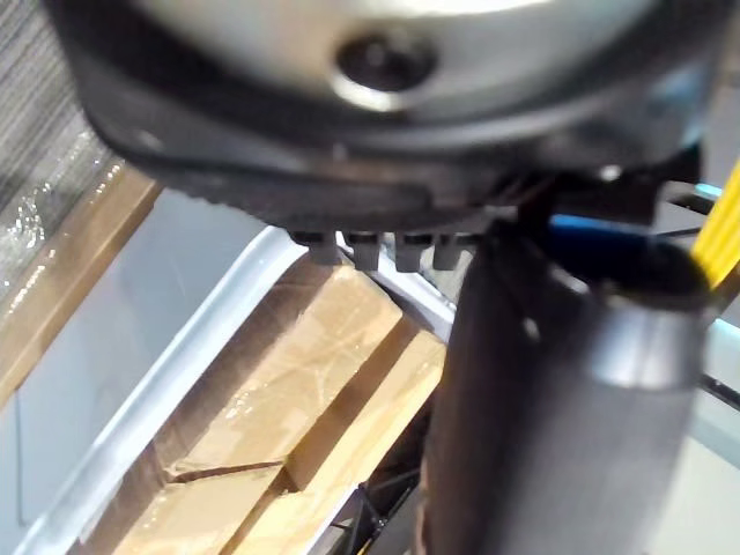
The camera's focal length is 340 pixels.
**Question:** Estimate how far from the lens the spot at (408,105) is. Answer in a sentence.
**Answer:** The camera's distance to the spot at (408,105) comes out to 44 millimetres.

**Question:** Estimate how far from the lens the spot at (254,79) is. Answer in a sentence.
**Answer:** The camera's distance to the spot at (254,79) comes out to 43 millimetres.

**Question:** Estimate how far from the lens the spot at (386,168) is. Answer in a sentence.
**Answer:** The camera's distance to the spot at (386,168) comes out to 49 millimetres.

**Question:** Estimate how far from the lens the spot at (41,234) is. Answer in a sentence.
**Answer:** The camera's distance to the spot at (41,234) comes out to 581 millimetres.

**Question:** Estimate how far from the lens the spot at (454,127) is. Answer in a sentence.
**Answer:** The camera's distance to the spot at (454,127) comes out to 45 millimetres.

**Question:** Estimate how far from the lens the spot at (459,420) is. Answer in a sentence.
**Answer:** The camera's distance to the spot at (459,420) comes out to 60 millimetres.

**Question:** please estimate depth for the spot at (582,427)
Answer in a sentence.
**Answer:** The image puts the spot at (582,427) at a depth of 44 millimetres.

**Question:** Could you work out the distance between the spot at (408,105) and the spot at (582,427)? Answer in a sentence.
**Answer:** The direct distance between the spot at (408,105) and the spot at (582,427) works out to 47 millimetres.

